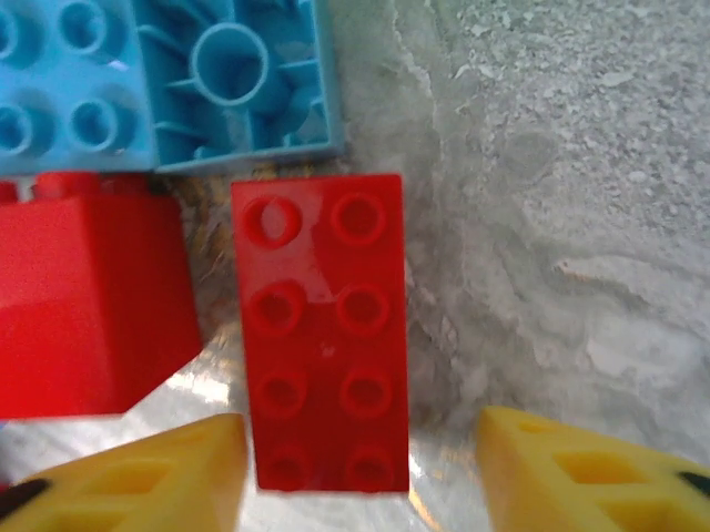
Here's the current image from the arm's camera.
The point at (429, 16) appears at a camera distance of 8.9 centimetres.
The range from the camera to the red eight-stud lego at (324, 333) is 8.1 centimetres.
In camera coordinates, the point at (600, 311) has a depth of 9.5 centimetres.
